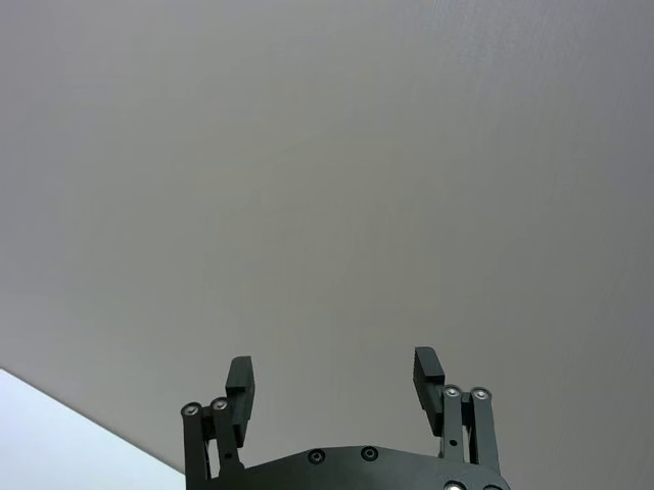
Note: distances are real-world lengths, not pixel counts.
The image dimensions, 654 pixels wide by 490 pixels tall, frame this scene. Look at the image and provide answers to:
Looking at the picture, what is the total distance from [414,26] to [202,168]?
0.597 feet

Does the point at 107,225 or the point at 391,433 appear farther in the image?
the point at 107,225

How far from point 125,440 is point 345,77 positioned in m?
0.352

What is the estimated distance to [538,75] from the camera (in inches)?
9.05

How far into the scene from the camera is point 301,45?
280 mm

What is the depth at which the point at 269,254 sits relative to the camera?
297mm

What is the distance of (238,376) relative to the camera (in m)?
0.152

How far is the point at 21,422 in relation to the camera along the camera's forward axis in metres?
0.334

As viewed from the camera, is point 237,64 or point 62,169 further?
point 62,169

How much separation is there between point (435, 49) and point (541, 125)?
0.258 ft

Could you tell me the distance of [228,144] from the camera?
1.000 feet

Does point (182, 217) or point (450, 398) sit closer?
point (450, 398)

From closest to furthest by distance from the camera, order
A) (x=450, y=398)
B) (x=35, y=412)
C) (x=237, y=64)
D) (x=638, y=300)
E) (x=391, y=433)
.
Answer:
(x=450, y=398)
(x=638, y=300)
(x=391, y=433)
(x=237, y=64)
(x=35, y=412)

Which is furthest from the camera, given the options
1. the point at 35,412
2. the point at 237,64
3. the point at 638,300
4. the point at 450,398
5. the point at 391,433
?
the point at 35,412

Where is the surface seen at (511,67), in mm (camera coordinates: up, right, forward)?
(105, 110, 235)

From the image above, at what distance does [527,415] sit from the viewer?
0.238 m

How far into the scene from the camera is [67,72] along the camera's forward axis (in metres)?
0.351

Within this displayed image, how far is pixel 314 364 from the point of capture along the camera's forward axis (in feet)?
0.943

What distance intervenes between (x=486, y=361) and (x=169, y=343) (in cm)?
24.5

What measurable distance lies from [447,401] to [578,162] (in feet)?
0.548

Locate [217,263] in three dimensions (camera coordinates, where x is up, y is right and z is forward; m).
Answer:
(-0.014, -0.084, 0.313)

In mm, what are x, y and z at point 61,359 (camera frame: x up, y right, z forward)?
(-108, -248, 375)

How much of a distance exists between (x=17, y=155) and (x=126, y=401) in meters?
0.253
